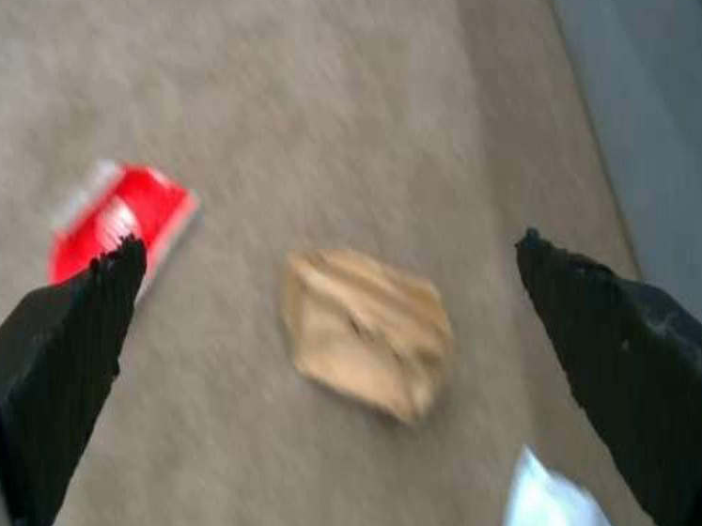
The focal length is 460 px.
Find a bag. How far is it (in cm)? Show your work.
Pixel: (366, 332)
Edges: (280, 295), (446, 364)
Size in pixels = sqrt((446 - 280)^2 + (364 - 295)^2) = 180 px
Real size ≈ 15.9 cm
Depth = focal length * real size / size in pixels = 460 * 15.9 / 180 = 40.6 cm
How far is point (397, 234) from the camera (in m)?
0.493
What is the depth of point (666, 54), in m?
0.394
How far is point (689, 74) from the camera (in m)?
0.368
